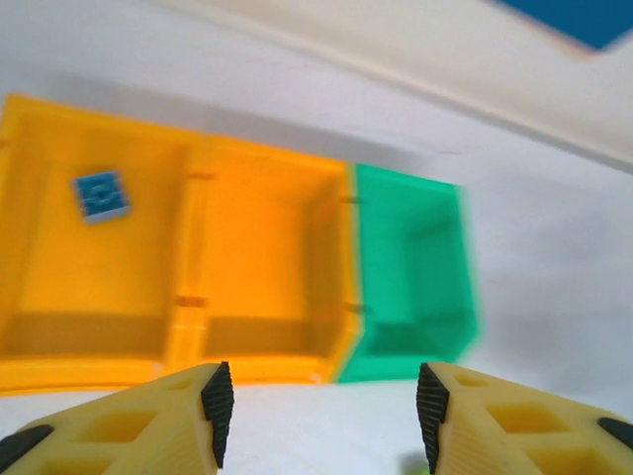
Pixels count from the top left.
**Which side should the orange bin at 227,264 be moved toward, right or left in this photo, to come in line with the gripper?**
Right.

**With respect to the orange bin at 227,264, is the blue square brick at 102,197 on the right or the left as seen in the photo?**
Left.

